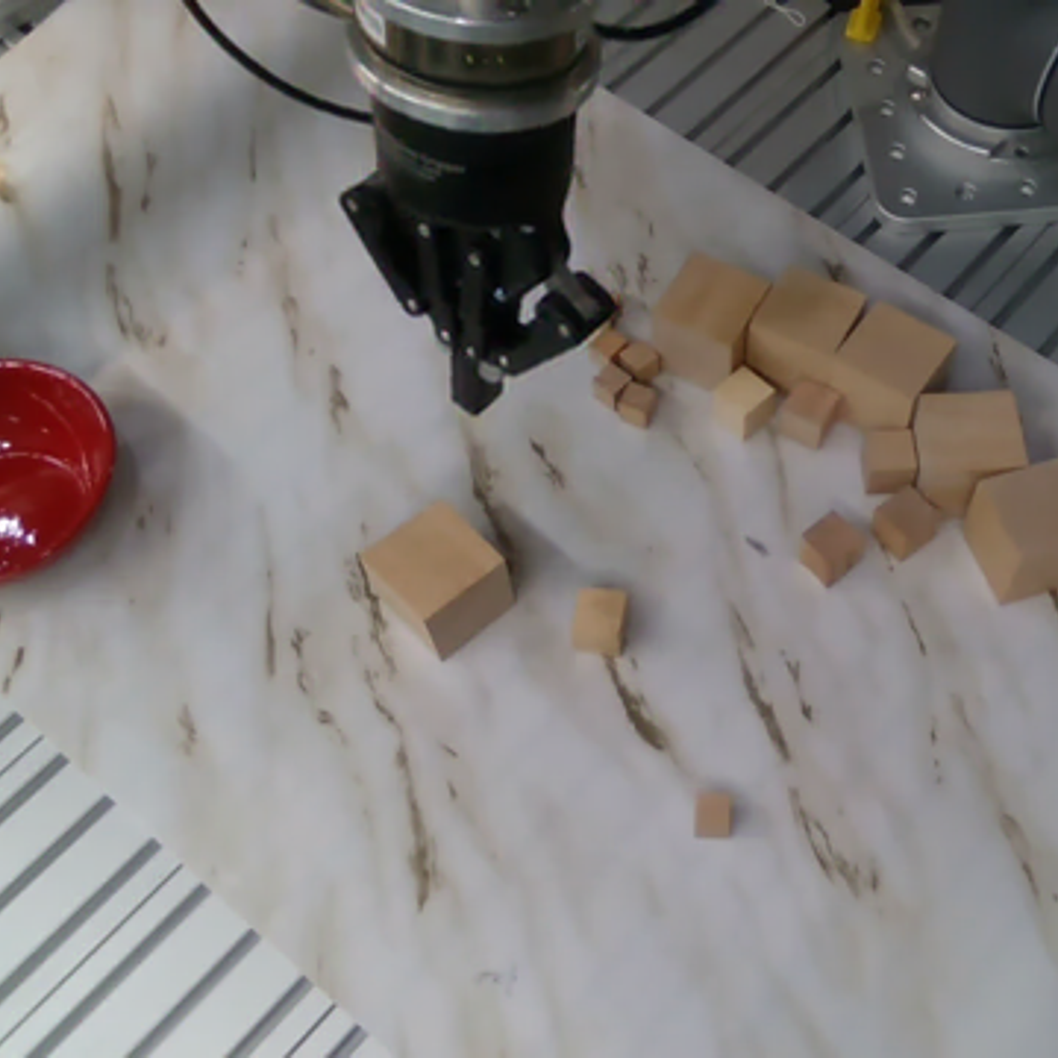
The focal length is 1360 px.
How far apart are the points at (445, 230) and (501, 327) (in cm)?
4.6
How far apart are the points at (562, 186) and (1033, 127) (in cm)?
57.7
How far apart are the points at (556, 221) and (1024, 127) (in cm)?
57.1
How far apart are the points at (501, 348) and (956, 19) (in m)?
0.530
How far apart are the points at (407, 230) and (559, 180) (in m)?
0.100
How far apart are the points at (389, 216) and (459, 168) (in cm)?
9.6
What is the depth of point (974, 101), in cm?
98.2
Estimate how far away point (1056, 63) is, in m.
0.902
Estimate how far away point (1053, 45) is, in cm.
90.0
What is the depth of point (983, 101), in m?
0.977
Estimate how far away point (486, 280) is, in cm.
53.8
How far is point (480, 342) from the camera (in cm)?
57.7
